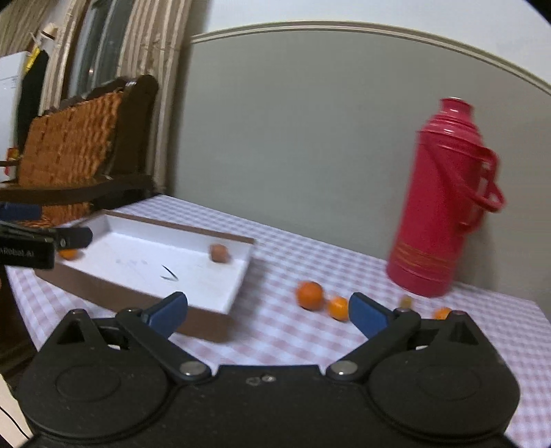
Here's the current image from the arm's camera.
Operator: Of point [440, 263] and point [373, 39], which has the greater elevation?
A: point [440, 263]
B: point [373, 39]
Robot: B
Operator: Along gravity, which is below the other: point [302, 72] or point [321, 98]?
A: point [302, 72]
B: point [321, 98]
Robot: B
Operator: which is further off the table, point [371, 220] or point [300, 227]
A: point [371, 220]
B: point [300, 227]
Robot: A
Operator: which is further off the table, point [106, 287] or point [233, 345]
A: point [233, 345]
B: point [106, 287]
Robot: B
